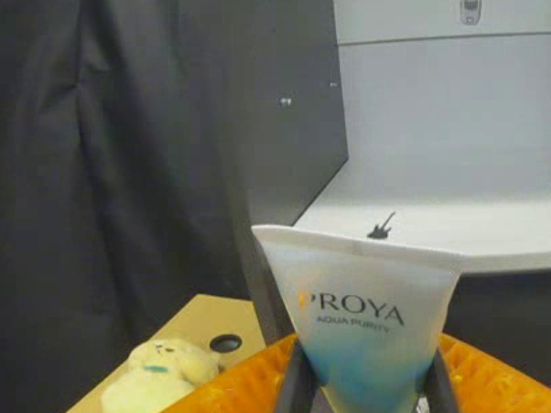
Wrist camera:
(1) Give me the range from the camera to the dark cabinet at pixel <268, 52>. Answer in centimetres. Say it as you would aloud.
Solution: Thirty-one centimetres
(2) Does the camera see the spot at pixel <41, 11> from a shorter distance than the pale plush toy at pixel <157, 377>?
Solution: No
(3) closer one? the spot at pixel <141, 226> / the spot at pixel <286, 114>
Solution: The spot at pixel <286, 114>
